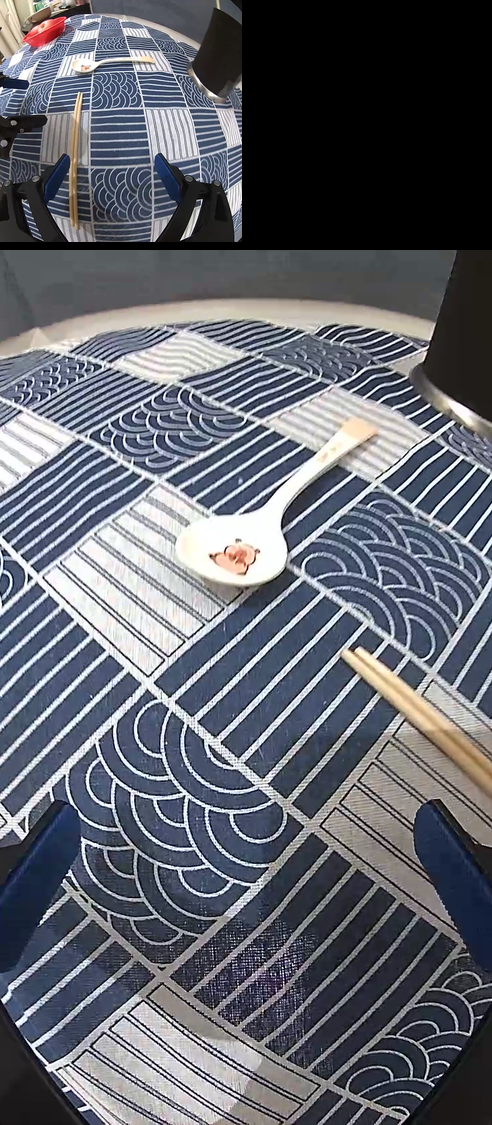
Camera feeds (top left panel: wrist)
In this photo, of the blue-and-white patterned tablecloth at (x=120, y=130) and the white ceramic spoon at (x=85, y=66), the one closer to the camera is the blue-and-white patterned tablecloth.
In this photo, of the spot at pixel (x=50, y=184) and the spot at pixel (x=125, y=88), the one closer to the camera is the spot at pixel (x=50, y=184).
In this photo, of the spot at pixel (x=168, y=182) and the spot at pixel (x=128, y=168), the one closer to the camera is the spot at pixel (x=168, y=182).
